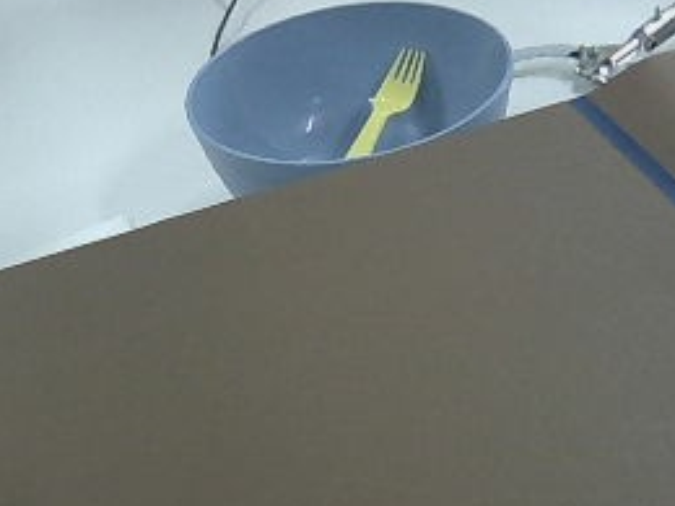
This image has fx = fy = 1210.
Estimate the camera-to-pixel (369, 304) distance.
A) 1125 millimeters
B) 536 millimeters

B)

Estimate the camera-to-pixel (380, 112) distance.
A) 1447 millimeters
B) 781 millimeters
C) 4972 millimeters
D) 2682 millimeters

B)

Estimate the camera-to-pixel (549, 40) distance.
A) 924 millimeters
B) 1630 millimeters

A)

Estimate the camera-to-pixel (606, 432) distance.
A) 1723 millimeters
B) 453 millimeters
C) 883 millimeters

B)

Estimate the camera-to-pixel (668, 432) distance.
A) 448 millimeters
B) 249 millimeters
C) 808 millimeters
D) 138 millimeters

A)

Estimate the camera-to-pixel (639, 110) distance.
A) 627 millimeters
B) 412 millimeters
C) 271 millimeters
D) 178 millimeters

A)

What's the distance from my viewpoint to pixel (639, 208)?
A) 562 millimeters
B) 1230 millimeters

A)

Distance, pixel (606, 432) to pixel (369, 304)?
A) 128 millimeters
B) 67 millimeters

A)

